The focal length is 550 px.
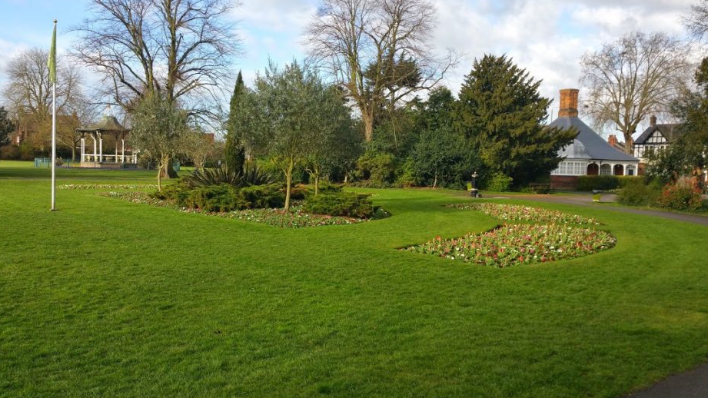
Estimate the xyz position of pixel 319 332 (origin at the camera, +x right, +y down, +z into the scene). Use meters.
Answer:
(-0.37, 1.42, 5.82)

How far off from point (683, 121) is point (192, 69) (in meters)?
32.1

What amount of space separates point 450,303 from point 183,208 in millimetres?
13560

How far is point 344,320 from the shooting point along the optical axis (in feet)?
20.6

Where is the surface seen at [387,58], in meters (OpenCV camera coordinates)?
(2.53, -10.82, 41.75)

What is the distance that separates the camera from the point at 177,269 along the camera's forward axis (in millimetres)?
8713

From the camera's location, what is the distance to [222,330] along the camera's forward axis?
229 inches

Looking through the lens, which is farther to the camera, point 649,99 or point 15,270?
point 649,99

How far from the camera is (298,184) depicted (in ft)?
84.9

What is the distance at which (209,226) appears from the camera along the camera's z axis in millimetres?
14225

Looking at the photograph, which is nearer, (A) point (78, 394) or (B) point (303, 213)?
(A) point (78, 394)

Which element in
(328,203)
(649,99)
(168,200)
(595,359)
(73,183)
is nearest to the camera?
(595,359)

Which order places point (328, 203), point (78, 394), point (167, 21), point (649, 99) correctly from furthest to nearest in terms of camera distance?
point (649, 99)
point (167, 21)
point (328, 203)
point (78, 394)

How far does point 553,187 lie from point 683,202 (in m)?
23.4

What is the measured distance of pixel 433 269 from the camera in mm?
9483

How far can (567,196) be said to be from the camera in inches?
1299

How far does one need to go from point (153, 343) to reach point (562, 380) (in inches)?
149

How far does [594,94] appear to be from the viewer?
5707cm

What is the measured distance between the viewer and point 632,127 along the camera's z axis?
55565 mm

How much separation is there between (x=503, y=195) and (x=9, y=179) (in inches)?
1125

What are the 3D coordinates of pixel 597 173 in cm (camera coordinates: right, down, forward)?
(2234, -237, 5055)

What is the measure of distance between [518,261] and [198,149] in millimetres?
33622

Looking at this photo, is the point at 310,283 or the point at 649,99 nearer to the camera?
the point at 310,283
